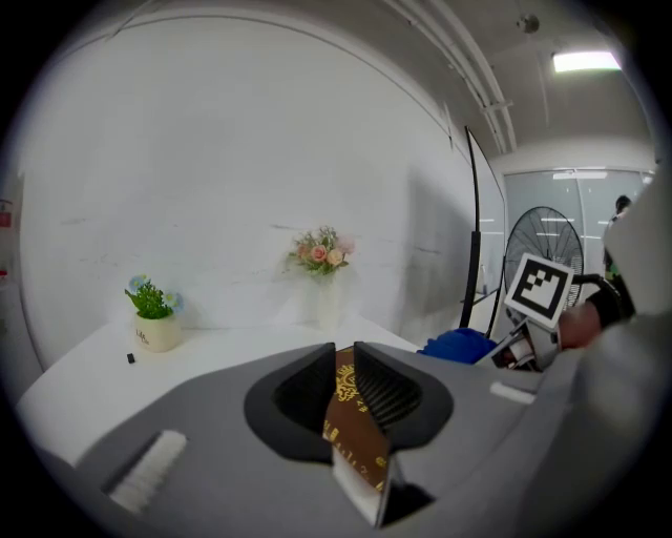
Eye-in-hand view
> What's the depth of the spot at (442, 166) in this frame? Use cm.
The depth of the spot at (442, 166) is 89.7cm.
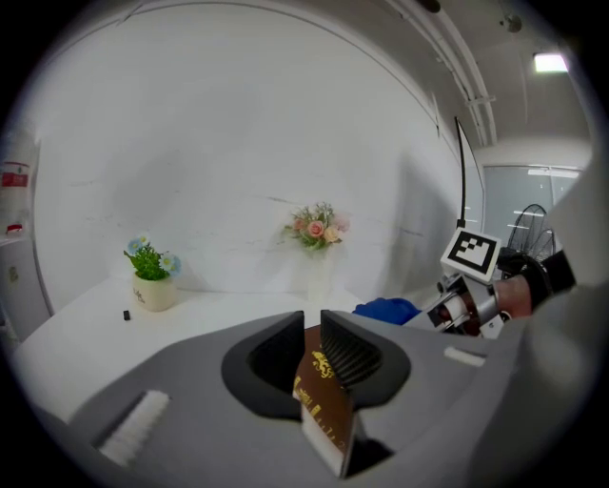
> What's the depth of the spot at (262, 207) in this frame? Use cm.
The depth of the spot at (262, 207) is 40.8cm.
